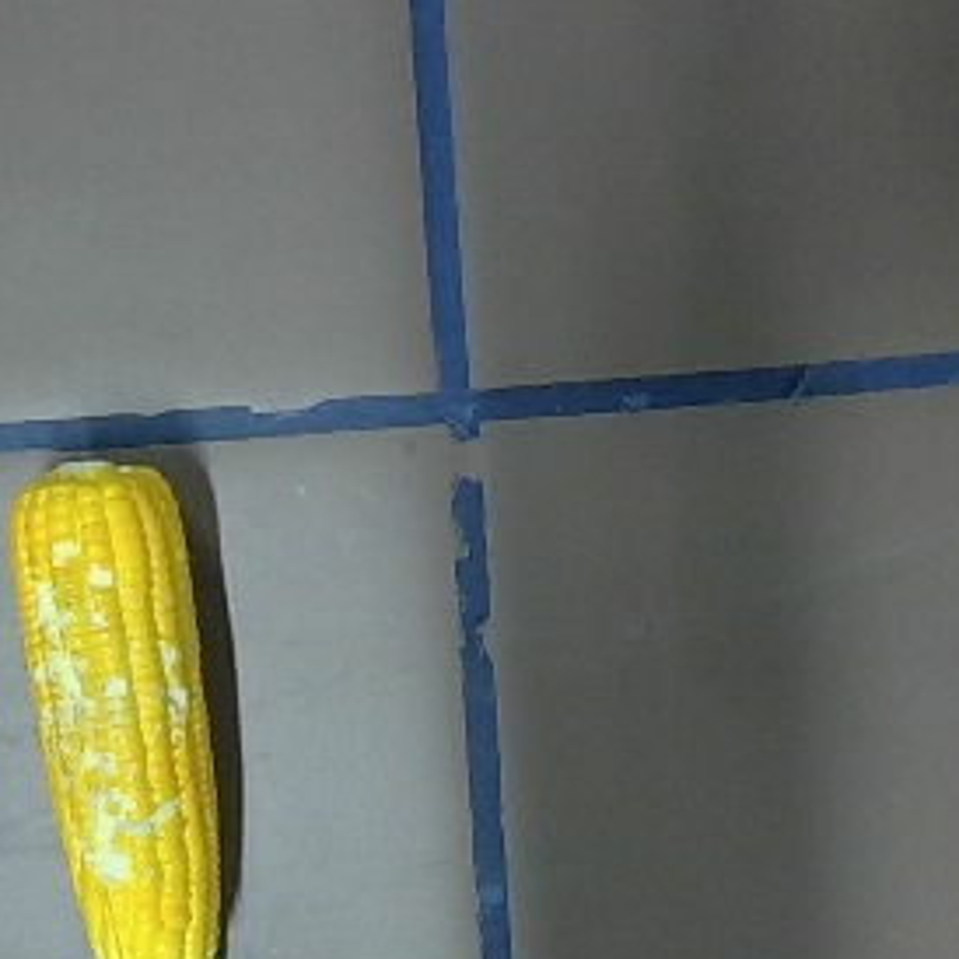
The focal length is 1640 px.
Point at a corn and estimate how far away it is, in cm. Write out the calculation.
Pixel: (96, 540)
Edge pixels: (47, 773), (209, 748)
Size in the image = √((209 − 47)² + (773 − 748)²) = 164 px
True size ≈ 4.6 cm
Depth = focal length × true size ÷ size in the image = 1640 × 4.6 ÷ 164 = 46.0 cm
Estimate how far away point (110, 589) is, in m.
0.45
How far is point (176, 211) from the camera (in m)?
0.47
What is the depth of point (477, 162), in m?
0.47
